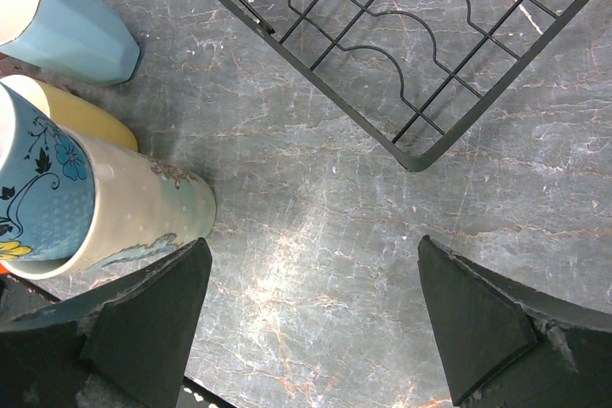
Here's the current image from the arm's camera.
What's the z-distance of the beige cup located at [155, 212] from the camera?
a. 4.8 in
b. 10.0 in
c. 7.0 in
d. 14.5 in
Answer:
b
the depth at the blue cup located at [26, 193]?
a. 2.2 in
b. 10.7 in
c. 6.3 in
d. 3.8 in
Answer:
c
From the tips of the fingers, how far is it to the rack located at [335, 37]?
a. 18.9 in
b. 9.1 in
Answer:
b
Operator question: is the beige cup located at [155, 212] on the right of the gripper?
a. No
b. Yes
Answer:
a
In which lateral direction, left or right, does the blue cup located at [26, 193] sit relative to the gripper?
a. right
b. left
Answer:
b
